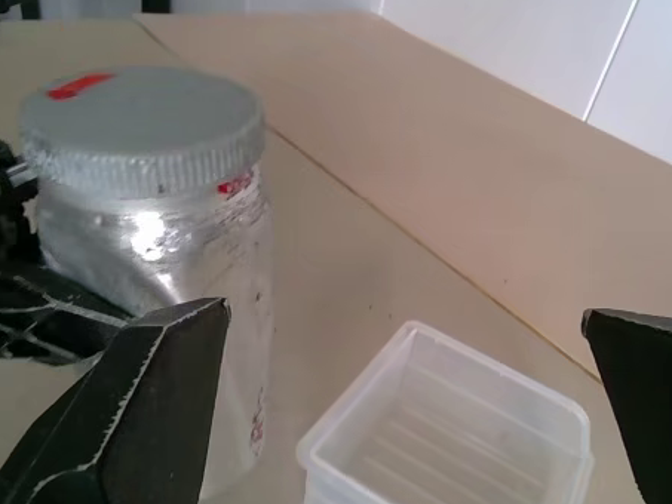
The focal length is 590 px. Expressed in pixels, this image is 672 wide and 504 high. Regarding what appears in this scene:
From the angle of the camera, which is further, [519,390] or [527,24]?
[527,24]

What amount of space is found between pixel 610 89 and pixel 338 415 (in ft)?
2.010

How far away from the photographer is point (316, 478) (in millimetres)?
238

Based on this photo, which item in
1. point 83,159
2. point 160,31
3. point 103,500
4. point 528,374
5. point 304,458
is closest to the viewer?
point 103,500

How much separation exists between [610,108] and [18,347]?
28.62 inches

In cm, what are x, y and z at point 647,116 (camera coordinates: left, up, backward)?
(-36.8, 16.1, -67.7)

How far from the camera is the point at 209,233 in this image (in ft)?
0.464

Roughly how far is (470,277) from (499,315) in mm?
39

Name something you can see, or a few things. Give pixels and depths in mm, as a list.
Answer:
- box [451,451]: 282 mm

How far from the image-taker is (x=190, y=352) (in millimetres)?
85

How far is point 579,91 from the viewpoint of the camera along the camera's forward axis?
2.400 feet

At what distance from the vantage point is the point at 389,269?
0.402 meters

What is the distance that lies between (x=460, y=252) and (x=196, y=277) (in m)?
0.316

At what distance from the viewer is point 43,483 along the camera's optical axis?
0.188 feet

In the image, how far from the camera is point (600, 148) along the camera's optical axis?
2.189ft

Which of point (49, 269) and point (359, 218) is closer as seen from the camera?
point (49, 269)

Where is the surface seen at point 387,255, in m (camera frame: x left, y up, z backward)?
(-0.037, -0.003, -0.415)

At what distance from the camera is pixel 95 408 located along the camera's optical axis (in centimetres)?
6.5
